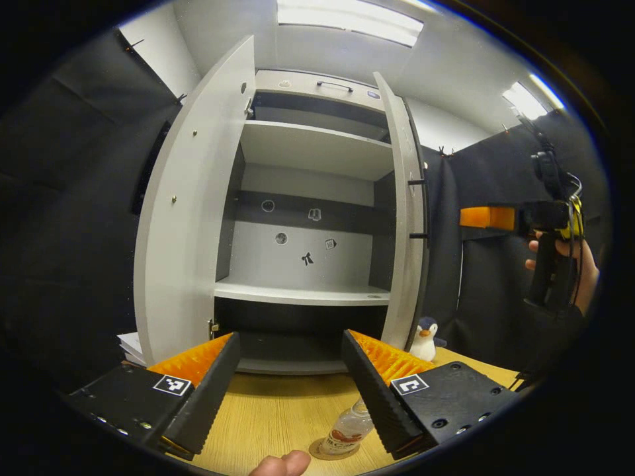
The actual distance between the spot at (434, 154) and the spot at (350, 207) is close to 918 mm.
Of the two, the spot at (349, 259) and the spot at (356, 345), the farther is the spot at (349, 259).
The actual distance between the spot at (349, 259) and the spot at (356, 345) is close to 621 mm.
